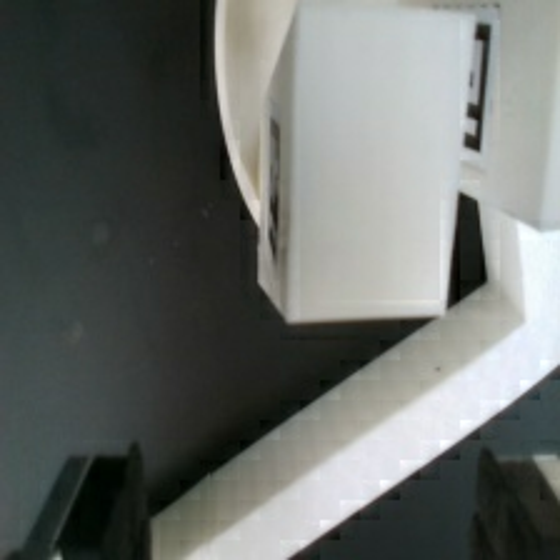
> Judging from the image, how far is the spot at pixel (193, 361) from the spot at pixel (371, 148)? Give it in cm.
About 13.5cm, straight-line.
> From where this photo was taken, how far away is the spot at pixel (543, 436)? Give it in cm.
Looks like 22.4cm.
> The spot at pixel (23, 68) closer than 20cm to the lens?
yes
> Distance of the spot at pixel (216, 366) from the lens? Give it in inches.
It's about 7.6in away.
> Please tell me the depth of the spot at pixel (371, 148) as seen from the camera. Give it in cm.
I'd estimate 7.8cm.
